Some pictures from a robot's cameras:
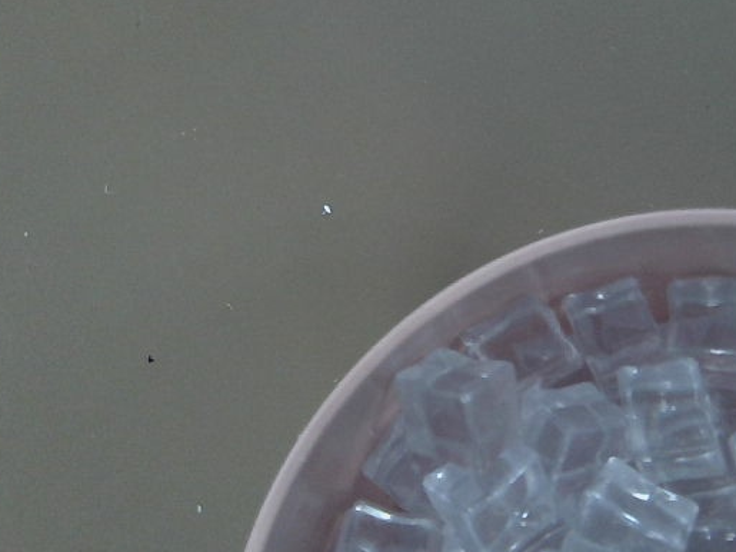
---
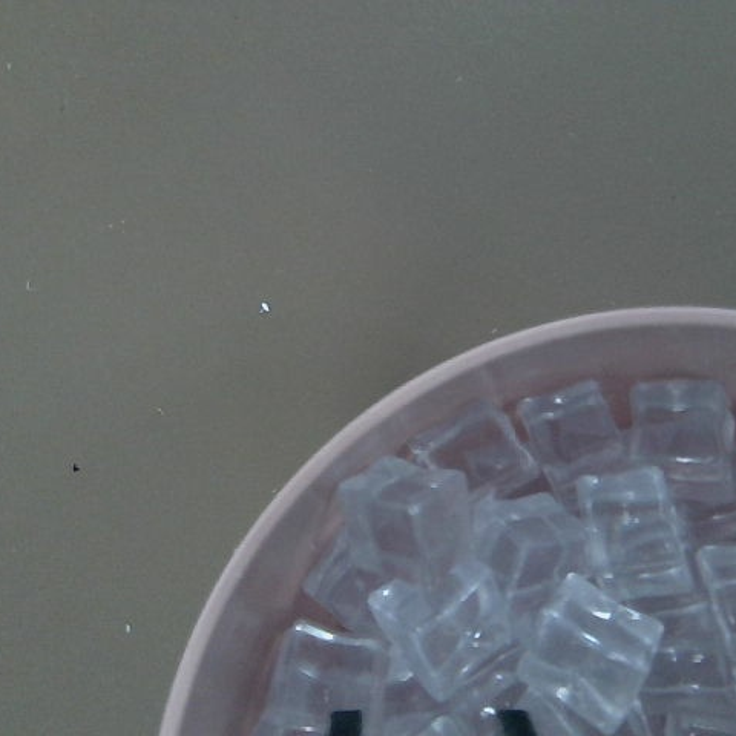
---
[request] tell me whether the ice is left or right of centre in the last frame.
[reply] Right.
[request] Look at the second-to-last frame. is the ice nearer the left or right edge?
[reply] Right.
